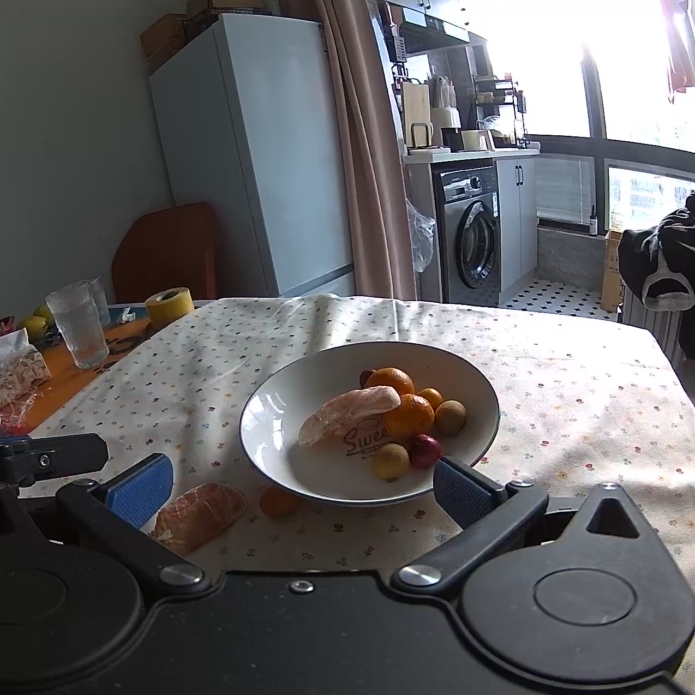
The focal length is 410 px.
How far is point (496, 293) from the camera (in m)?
2.010
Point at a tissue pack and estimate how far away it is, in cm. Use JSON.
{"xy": [14, 366], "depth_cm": 51.6}
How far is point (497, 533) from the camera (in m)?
0.067
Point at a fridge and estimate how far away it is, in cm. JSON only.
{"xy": [257, 159], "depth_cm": 100.1}
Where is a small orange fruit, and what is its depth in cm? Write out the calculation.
Position in the image: (280, 501)
Edges: (259, 496), (296, 513)
Span in pixels = √((296 − 259)² + (513 − 496)²) = 41 px
Real span ≈ 2.8 cm
Distance = focal length × real span ÷ span in pixels = 410 × 2.8 ÷ 41 = 28.0 cm
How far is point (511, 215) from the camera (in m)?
1.995
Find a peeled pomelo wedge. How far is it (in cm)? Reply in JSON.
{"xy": [347, 415], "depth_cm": 30.4}
